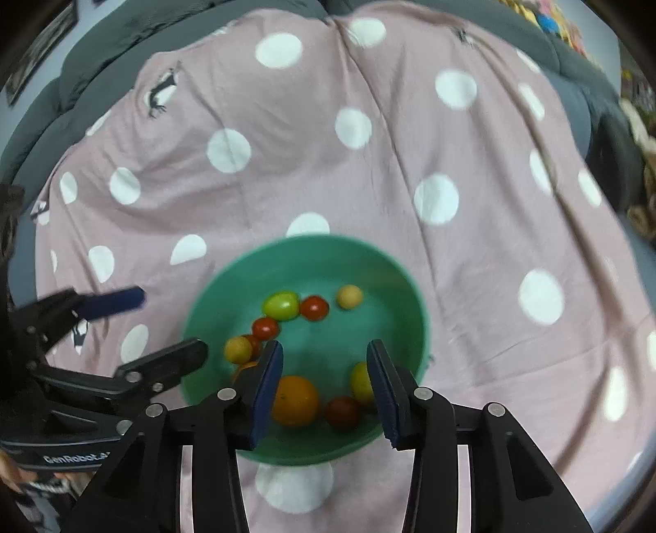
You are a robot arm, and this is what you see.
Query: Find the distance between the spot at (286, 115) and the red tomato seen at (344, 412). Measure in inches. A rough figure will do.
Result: My estimate is 15 inches.
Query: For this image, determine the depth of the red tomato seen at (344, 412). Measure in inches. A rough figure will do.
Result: Around 7 inches.
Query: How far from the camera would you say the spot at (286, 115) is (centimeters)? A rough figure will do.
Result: 31 centimeters, roughly.
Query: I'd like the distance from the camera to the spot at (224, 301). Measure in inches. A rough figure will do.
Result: Roughly 10 inches from the viewpoint.
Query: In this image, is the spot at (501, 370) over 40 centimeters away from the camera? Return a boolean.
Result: false
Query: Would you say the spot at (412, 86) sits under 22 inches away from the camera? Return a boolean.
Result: true
